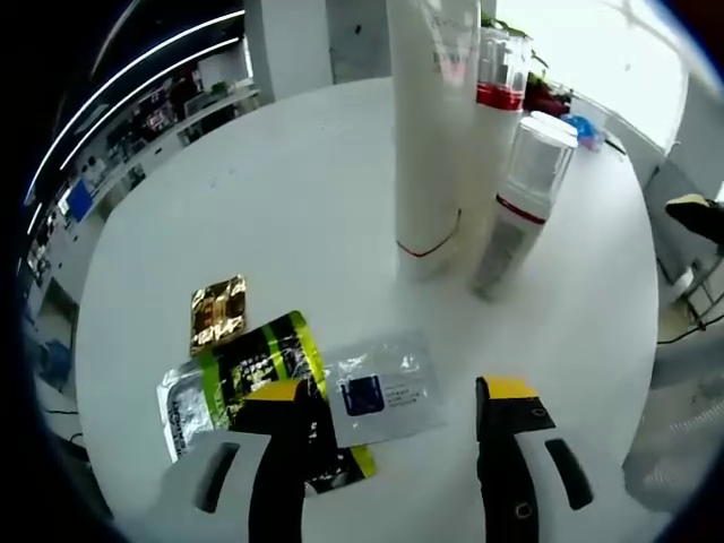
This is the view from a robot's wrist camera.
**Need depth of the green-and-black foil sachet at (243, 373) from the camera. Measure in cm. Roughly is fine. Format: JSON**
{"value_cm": 13}

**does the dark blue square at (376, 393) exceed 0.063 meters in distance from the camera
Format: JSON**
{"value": true}

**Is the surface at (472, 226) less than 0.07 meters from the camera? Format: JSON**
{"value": false}

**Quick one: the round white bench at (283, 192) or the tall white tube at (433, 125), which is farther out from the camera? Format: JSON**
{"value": "round white bench"}

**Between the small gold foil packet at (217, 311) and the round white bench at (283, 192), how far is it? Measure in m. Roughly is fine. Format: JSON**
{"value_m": 0.16}

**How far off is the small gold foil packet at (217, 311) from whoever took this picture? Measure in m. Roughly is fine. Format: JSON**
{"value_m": 0.16}

